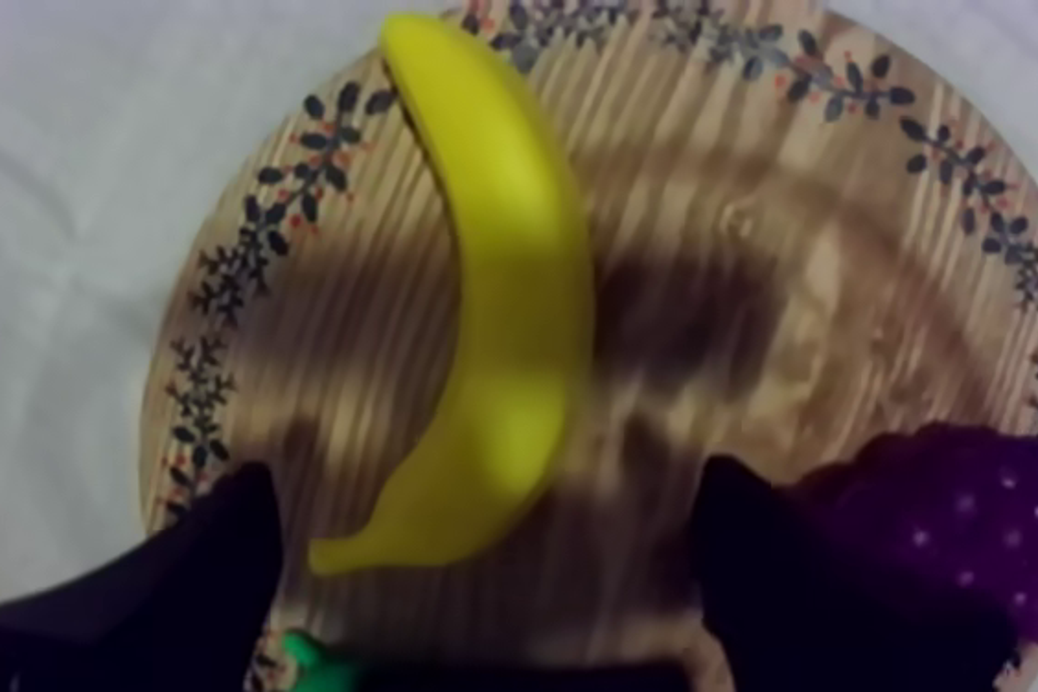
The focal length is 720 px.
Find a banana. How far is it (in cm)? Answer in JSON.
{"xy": [470, 479], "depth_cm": 18.0}
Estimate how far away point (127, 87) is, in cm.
21.1
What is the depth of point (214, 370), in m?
0.20
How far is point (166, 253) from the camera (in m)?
0.21
